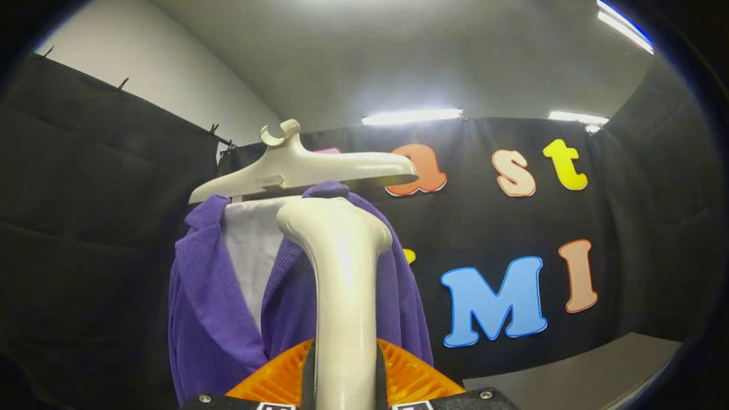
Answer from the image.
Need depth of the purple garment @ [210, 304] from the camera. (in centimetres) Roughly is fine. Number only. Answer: 23
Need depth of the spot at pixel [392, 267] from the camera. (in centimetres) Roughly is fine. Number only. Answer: 26
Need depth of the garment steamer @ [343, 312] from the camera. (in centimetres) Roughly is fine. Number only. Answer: 11
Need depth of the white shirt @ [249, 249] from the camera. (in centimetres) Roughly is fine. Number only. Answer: 30
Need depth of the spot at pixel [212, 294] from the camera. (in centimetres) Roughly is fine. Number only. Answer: 24
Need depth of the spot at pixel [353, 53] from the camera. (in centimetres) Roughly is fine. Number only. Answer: 199
